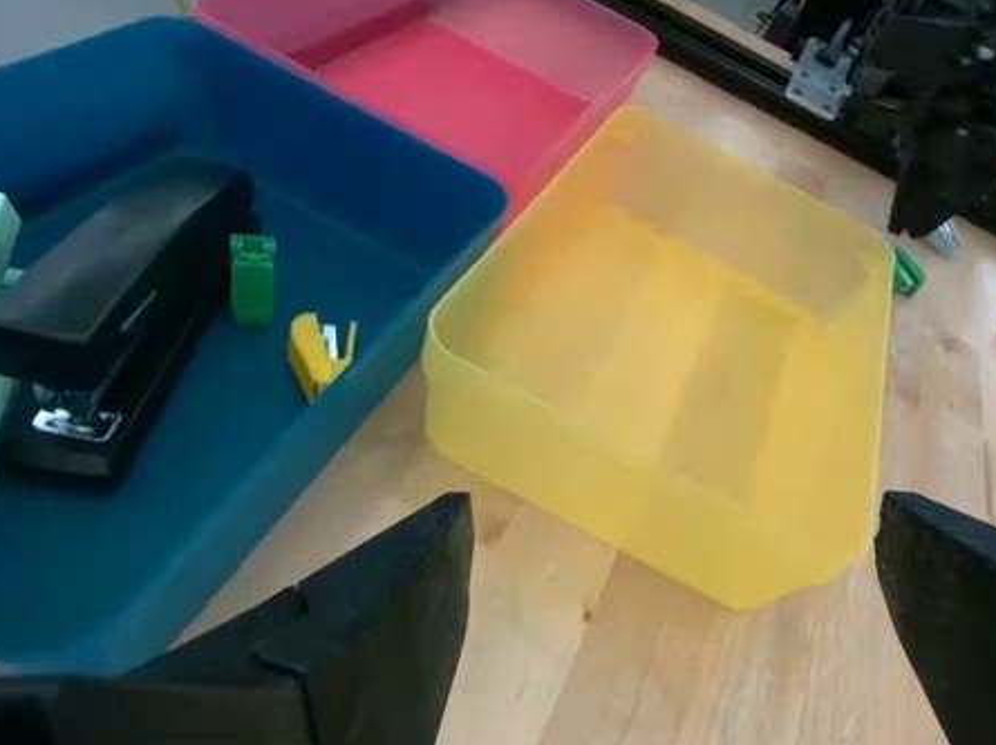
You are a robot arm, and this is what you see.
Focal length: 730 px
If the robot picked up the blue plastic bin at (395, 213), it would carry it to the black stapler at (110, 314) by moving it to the left in the frame.
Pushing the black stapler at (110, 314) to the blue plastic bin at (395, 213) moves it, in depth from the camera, farther
